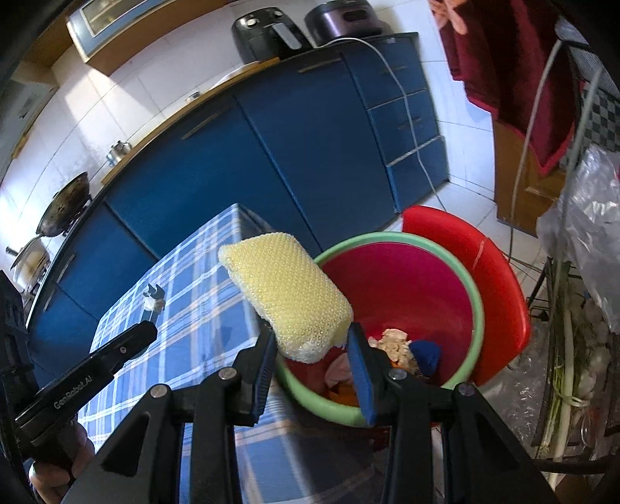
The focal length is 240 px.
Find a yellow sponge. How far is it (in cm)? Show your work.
Location: (276, 275)
Edges: (257, 312), (320, 269)
Apparent span = sqrt((320 - 257)^2 + (312 - 269)^2) = 76 px
True span: about 4.2 cm
Distance = focal length * true span / apparent span = 240 * 4.2 / 76 = 13.3 cm
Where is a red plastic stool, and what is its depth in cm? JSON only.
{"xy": [507, 317], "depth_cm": 19.3}
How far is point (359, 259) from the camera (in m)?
0.342
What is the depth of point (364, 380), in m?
0.078
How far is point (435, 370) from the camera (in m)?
0.319
